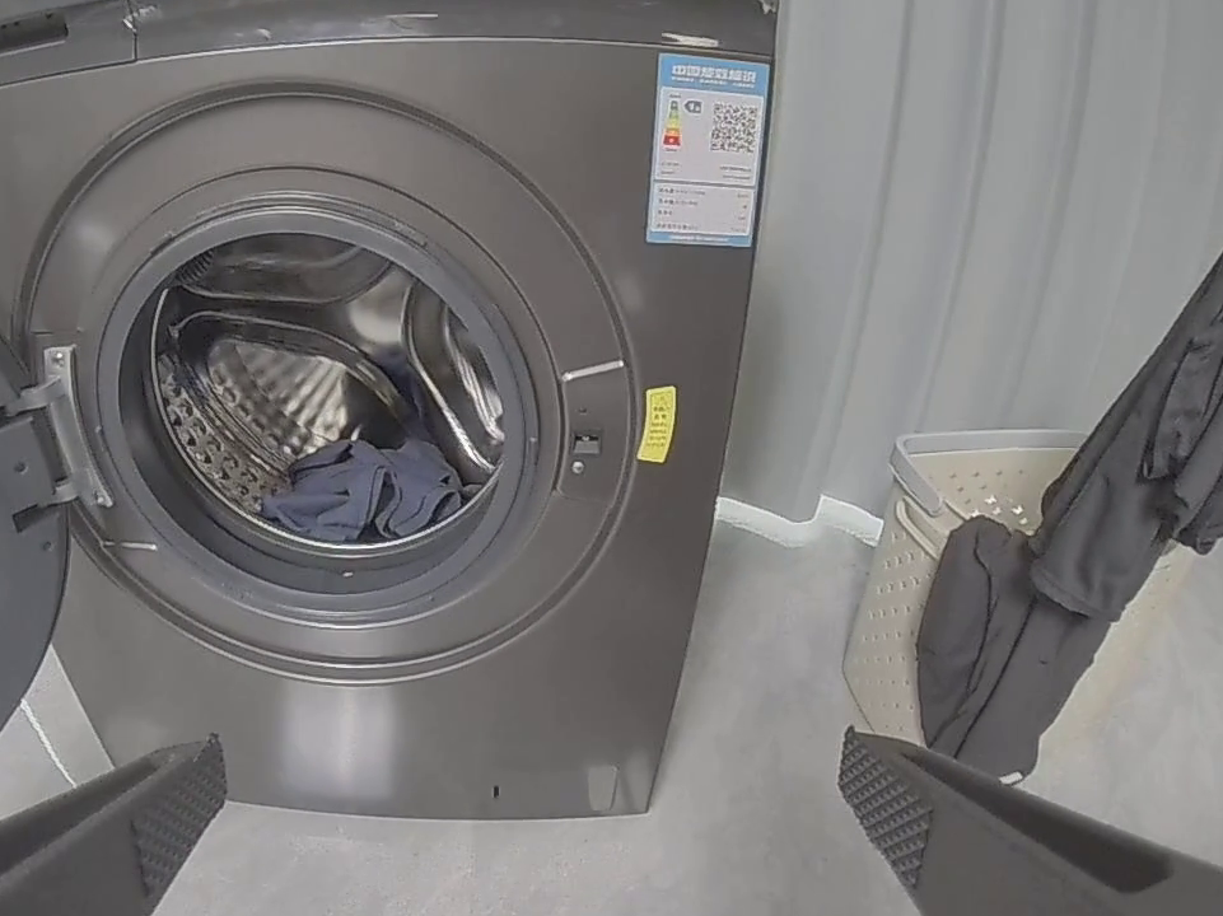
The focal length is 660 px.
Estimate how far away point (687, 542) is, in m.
0.48
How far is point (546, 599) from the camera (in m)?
0.51
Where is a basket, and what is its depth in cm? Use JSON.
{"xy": [965, 473], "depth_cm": 74.8}
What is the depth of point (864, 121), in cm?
86.3
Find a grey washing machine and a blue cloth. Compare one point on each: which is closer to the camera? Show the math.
Grey washing machine: at (370, 148), depth ~ 37.0 cm
Blue cloth: at (345, 494), depth ~ 59.8 cm
Compare the depths: 37.0 < 59.8
Closer: grey washing machine
